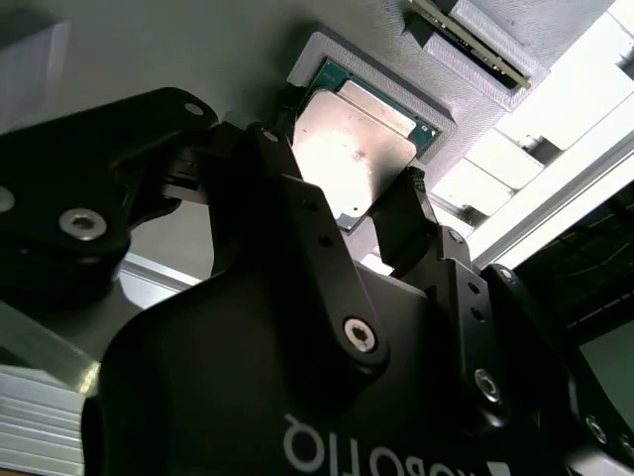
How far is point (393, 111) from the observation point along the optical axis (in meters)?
0.130

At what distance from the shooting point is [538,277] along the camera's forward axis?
4.529 feet

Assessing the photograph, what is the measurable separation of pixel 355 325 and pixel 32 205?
5.7 cm

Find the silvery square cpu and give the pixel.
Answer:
(352, 149)

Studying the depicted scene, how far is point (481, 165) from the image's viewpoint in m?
0.166

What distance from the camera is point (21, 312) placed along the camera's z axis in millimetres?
61

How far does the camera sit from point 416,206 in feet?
0.457

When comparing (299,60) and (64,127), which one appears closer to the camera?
(64,127)

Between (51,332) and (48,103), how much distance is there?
0.116 meters

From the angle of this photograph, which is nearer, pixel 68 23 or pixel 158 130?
pixel 158 130

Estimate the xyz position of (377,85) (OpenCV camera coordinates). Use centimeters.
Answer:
(2.0, -4.9, 12.7)

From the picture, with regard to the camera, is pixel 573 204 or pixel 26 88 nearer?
pixel 26 88

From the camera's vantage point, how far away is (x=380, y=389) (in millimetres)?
72

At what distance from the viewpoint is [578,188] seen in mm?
170

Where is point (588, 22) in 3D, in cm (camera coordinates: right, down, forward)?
(8.5, -6.6, 12.0)

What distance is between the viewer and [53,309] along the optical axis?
64 millimetres

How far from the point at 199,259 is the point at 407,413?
5.84 inches

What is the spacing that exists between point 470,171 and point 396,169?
40 millimetres
